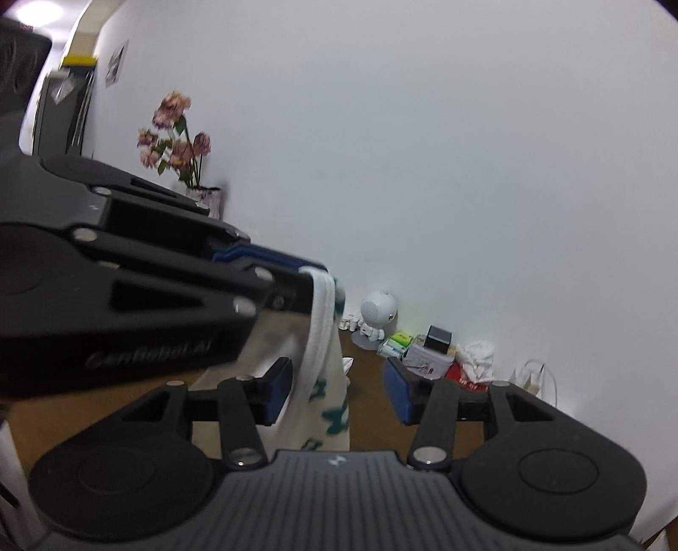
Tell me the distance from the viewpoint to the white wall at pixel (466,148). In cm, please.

Roughly 57.9 centimeters

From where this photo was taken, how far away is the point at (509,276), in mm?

Roughly 603 millimeters

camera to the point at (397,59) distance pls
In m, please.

Roughly 0.584 meters

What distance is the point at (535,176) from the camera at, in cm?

Roughly 51.7 centimeters

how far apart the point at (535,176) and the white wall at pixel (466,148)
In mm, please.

Roughly 158 millimeters

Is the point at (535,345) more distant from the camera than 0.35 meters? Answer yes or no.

Yes

